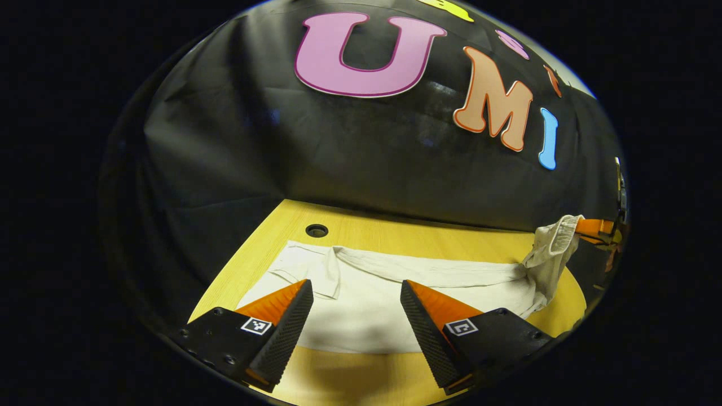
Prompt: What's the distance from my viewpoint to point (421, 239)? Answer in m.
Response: 0.435 m

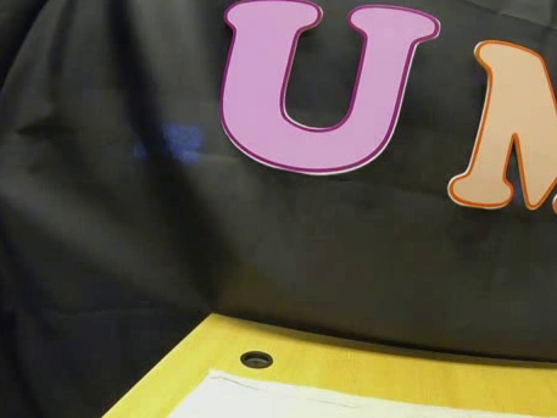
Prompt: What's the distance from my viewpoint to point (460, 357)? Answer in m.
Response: 0.577 m

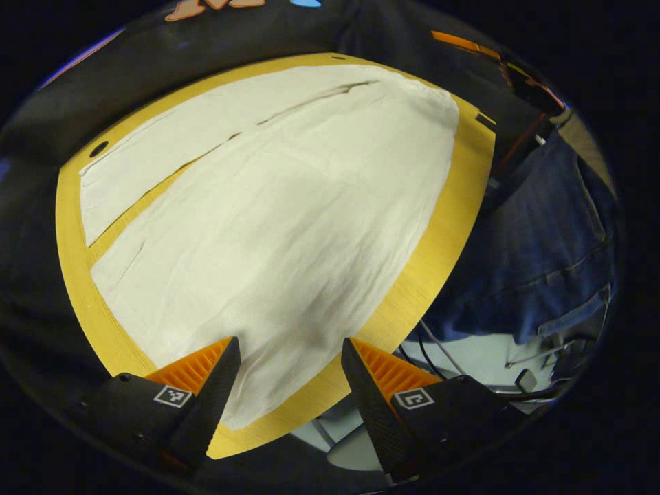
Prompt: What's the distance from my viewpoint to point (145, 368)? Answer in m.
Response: 0.112 m

